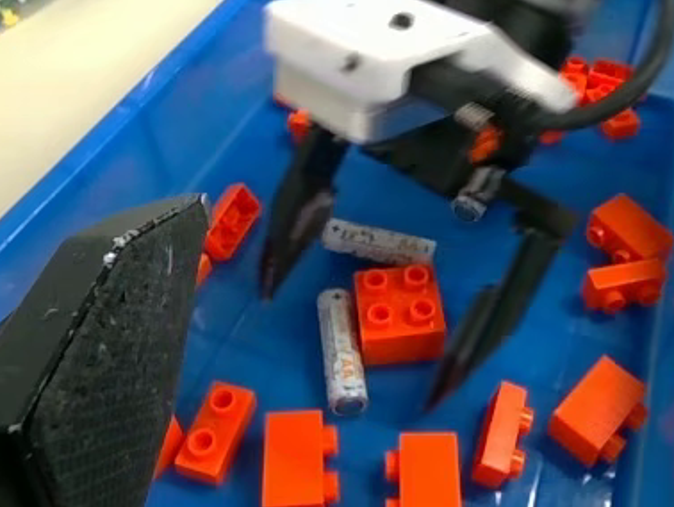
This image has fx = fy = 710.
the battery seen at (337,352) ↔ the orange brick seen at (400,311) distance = 3 cm
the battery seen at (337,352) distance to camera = 25 cm
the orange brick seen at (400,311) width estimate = 3 cm
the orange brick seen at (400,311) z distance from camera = 26 cm
